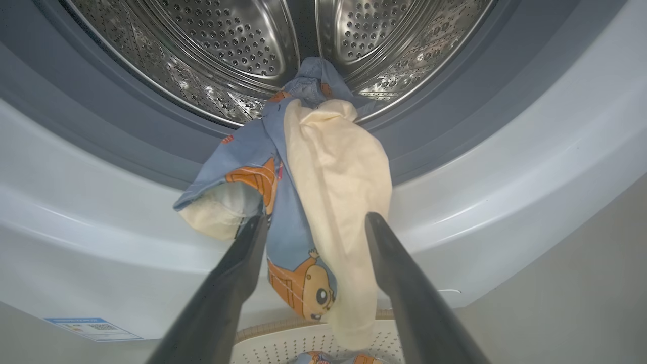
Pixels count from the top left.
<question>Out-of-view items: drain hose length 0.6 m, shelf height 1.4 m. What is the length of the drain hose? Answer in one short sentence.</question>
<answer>The drain hose is 0.6 m long.</answer>
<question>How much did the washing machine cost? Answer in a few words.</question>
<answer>Can't tell from the photo.</answer>
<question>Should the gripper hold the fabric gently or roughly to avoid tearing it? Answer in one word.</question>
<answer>Gently</answer>
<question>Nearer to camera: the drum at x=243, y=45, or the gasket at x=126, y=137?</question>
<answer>The gasket.</answer>
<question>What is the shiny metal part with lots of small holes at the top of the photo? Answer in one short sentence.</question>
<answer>It is the drum of a washing machine.</answer>
